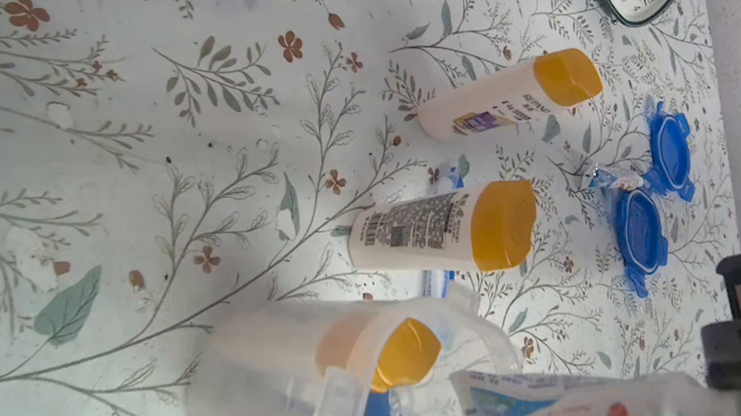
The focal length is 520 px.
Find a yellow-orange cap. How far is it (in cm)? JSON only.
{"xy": [568, 75], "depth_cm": 28.3}
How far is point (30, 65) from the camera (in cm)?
21.9
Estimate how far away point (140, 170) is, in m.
0.241
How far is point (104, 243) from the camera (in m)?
0.228
